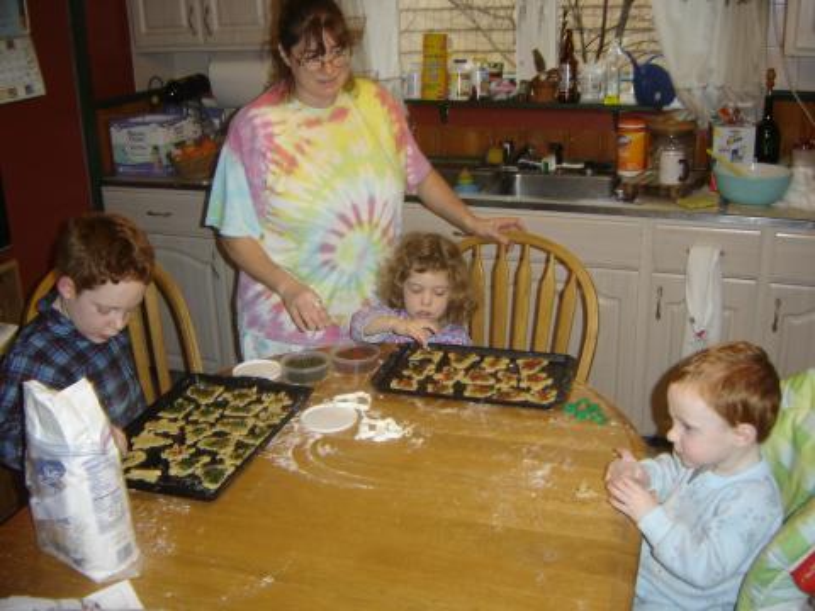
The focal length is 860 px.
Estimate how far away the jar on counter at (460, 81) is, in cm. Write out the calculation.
Opposite edges: (461, 58), (460, 99)
True size ≈ 16.5 cm
Size in the image = √((461 - 460)² + (99 - 58)²) = 41 px
Distance = focal length × true size / size in the image = 860 × 16.5 / 41 = 346.1 cm
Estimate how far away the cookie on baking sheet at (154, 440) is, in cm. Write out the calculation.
Opposite edges: (130, 442), (172, 440)
True size ≈ 7.6 cm
Size in the image = √((172 - 130)² + (442 - 440)²) = 42 px
Distance = focal length × true size / size in the image = 860 × 7.6 / 42 = 155.6 cm
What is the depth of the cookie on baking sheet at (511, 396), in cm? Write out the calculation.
Opposite edges: (494, 396), (529, 395)
True size ≈ 6.9 cm
Size in the image = √((529 - 494)² + (396 - 395)²) = 35 px
Distance = focal length × true size / size in the image = 860 × 6.9 / 35 = 169.5 cm
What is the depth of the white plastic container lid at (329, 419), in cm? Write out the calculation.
Opposite edges: (299, 418), (358, 418)
True size ≈ 11.1 cm
Size in the image = 358 - 299 = 59 px
Distance = focal length × true size / size in the image = 860 × 11.1 / 59 = 161.8 cm
